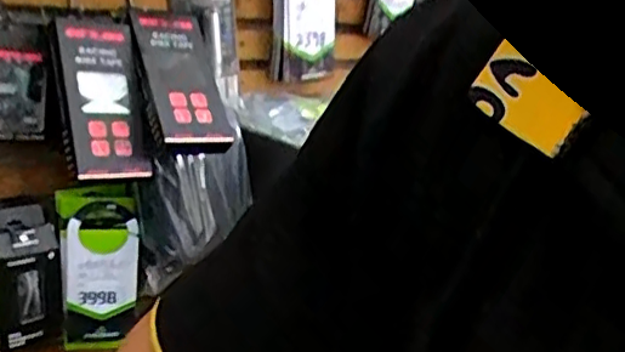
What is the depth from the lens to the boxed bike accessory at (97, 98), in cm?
85.0
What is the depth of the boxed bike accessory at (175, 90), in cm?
90.3
